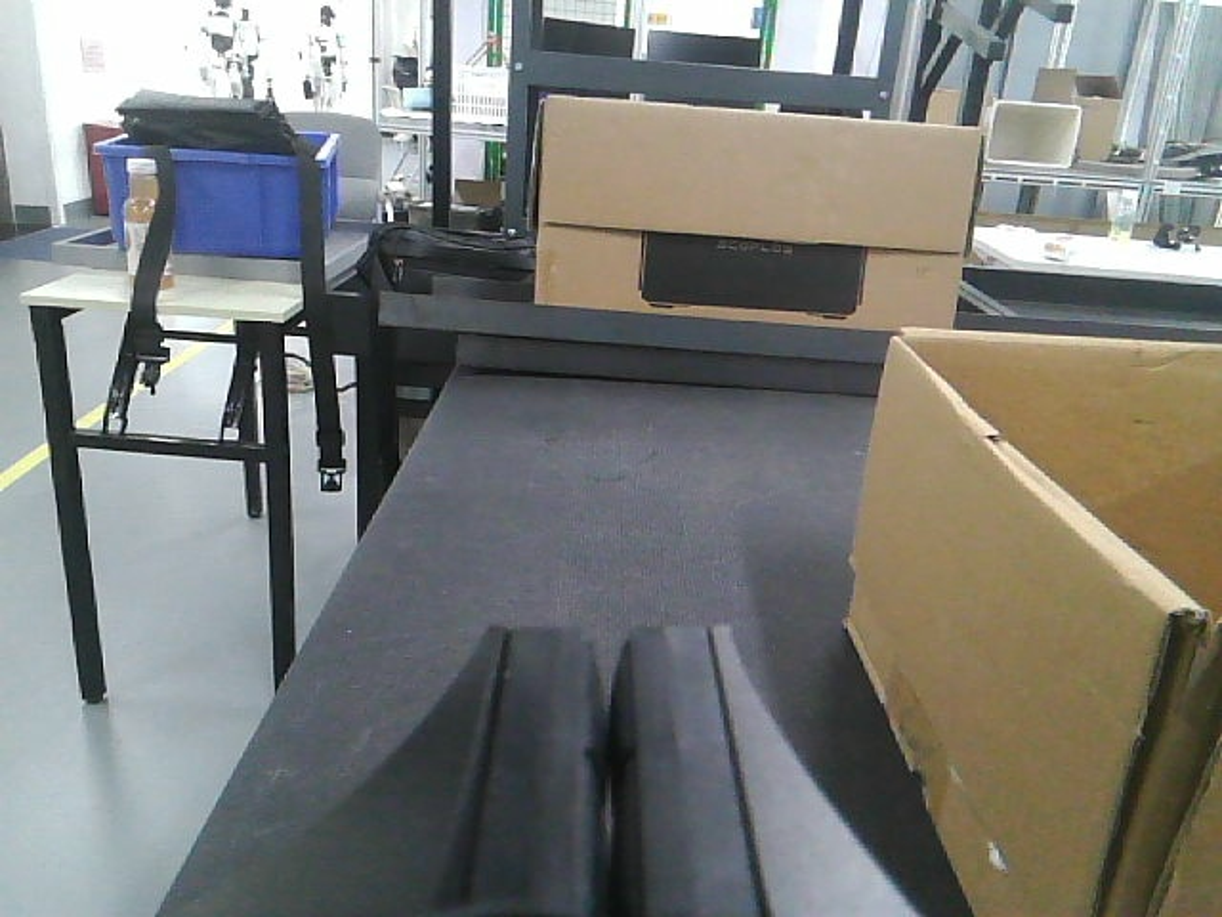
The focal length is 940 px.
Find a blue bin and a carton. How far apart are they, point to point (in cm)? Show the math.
Blue bin: pixel (235, 195), depth ≈ 155.1 cm
Carton: pixel (680, 209), depth ≈ 102.0 cm
Difference across the image ≈ 69.1 cm
Depth difference = 155.1 − 102.0 = 53.1 cm
Straight-line distance = √(difference across the image² + depth difference²) = √(69.1² + 53.1²) = 87.1 cm
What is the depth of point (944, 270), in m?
1.05
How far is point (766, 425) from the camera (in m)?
0.97
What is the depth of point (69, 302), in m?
1.43
